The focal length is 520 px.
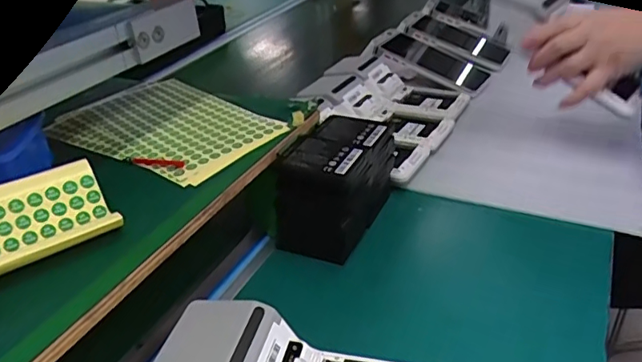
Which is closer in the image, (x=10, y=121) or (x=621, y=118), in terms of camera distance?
(x=10, y=121)

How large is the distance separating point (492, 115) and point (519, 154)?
0.104m

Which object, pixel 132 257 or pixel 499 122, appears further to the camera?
pixel 499 122

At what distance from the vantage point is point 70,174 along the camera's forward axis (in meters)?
0.385

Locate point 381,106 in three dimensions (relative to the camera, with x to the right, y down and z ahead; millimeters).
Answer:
(85, -105, 742)

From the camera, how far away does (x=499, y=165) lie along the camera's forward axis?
632 mm

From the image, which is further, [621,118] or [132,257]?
[621,118]

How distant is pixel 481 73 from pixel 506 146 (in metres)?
0.234

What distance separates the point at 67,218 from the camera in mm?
380

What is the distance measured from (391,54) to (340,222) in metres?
0.441

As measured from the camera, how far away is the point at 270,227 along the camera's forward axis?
0.535m

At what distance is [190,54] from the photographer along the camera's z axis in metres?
1.174

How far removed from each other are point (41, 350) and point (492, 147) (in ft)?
1.782

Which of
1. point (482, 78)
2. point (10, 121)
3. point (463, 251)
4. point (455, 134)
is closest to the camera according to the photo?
point (10, 121)

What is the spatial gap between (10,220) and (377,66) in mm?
568

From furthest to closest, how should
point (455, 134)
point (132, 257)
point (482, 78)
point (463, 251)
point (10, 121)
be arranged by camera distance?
point (482, 78) → point (455, 134) → point (463, 251) → point (10, 121) → point (132, 257)

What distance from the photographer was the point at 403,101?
0.765 metres

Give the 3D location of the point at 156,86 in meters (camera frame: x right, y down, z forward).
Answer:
(-0.197, -0.113, 0.629)

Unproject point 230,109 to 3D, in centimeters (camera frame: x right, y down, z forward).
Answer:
(-9.6, -7.6, 55.7)

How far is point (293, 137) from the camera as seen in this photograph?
1.656 feet

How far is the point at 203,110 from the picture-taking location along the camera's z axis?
0.558 meters

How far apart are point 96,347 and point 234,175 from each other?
0.188m

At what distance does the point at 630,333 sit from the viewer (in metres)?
1.211
